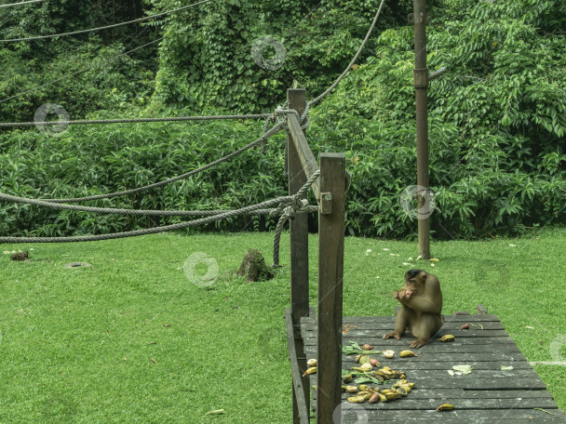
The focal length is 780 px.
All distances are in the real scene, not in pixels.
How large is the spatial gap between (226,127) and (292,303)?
5404mm

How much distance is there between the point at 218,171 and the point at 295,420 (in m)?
5.05

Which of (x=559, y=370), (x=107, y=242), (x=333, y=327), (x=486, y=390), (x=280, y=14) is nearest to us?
(x=333, y=327)

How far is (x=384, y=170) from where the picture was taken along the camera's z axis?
8720mm

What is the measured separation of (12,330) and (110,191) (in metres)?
3.23

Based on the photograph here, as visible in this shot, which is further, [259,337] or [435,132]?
[435,132]

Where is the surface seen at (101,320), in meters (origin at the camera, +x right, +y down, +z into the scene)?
(-1.49, 0.89, 6.34)

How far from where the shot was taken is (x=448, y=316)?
4.54 metres

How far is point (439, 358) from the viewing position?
13.0 ft

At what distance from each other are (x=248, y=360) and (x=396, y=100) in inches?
217

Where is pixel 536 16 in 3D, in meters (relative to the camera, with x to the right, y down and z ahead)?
(3.20, -2.47, 9.94)

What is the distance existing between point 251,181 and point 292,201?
573cm

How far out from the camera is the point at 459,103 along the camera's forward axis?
972 centimetres

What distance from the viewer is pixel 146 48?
18019 millimetres

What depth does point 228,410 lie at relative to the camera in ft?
16.5

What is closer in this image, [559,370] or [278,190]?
[559,370]

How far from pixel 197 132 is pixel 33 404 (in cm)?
534

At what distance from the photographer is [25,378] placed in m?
5.37

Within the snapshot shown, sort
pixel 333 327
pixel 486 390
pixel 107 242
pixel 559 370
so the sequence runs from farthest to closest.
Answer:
1. pixel 107 242
2. pixel 559 370
3. pixel 486 390
4. pixel 333 327

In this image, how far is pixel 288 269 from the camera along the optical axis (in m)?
7.41

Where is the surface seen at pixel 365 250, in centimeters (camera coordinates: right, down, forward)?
(85, 40, 807)

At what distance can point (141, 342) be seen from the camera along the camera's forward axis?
19.5ft

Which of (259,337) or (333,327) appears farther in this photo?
(259,337)
